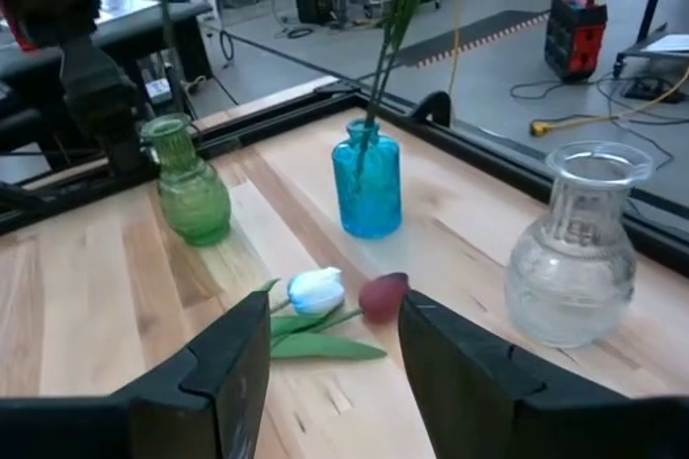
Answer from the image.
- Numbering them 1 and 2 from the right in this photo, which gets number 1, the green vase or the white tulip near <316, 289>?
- The white tulip.
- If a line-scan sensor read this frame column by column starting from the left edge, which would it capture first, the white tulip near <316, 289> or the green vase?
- The green vase.
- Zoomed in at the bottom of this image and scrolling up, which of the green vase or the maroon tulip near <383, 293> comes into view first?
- The maroon tulip.
